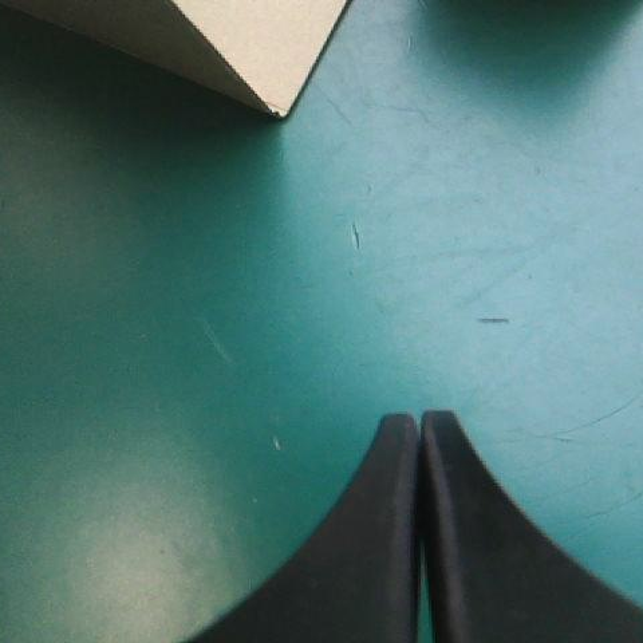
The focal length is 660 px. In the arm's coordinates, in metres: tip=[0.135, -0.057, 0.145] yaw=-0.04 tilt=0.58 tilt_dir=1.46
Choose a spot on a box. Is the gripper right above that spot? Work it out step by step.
Box: at (216, 39)
Where the gripper would land: (409, 451)
Offset right in the picture: about -0.046 m
Offset up in the picture: about 0.103 m
Picture right, in the arm's axes = (cos(yaw), sin(yaw)) = (cos(-0.04), sin(-0.04)) = (0.999, -0.040)
Picture up, in the arm's axes = (-sin(yaw), cos(yaw)) = (0.040, 0.999)
Move = offset right * picture right + offset up * picture up = -0.046 * (0.999, -0.040) + 0.103 * (0.040, 0.999) = (-0.042, 0.105) m
Target = tip + move = (0.135, -0.057) + (-0.042, 0.105) = (0.093, 0.048) m
Distance to move = sqrt((-0.042)^2 + 0.105^2) = 0.113 m
Lined up (within 0.02 m)? 0.113 >= 0.02, so no
